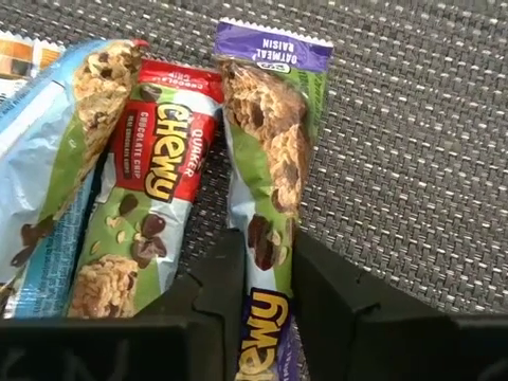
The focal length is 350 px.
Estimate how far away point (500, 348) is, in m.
0.036
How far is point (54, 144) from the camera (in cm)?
9.2
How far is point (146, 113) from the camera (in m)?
0.110
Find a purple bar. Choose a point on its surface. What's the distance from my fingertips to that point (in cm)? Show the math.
Where the fingertips would meet: pixel (272, 247), depth ~ 10.9 cm
Purple bar: pixel (256, 43), depth ~ 11.5 cm
Forward = object depth - fingertip depth = 11.5 - 10.9 = 0.6 cm
Right of the fingertips ~ -0.5 cm
Down from the fingertips ~ -6.7 cm
Straight-line distance = sqrt(forward**2 + right**2 + down**2) = sqrt(0.6**2 + (-0.5)**2 + (-6.7)**2) = 6.7 cm
